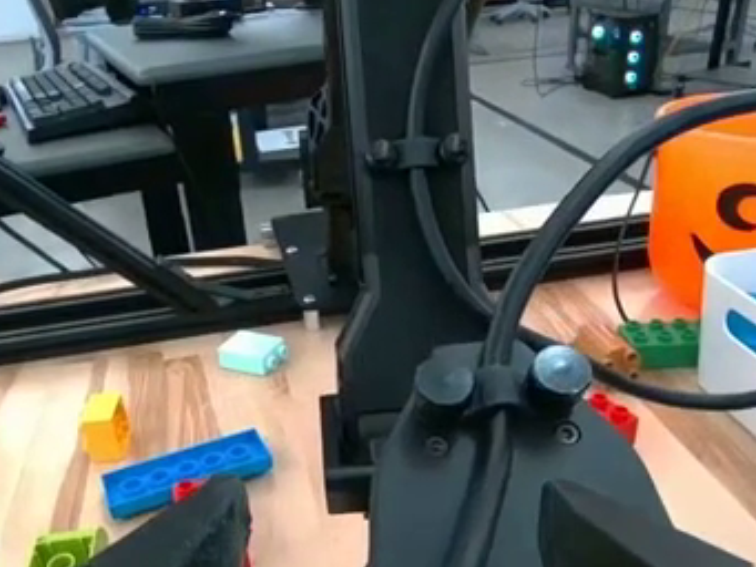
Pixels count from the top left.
Depth-wise, along the approach, the blue block near [233, 455] lies in front of the fingers by 29.5 cm.
For the fingers to line up with the yellow block near [100, 417], the hand should shift 14.9 cm to the left.
The left-right offset of the blue block near [233, 455] with respect to the end effector is 6.6 cm to the left.
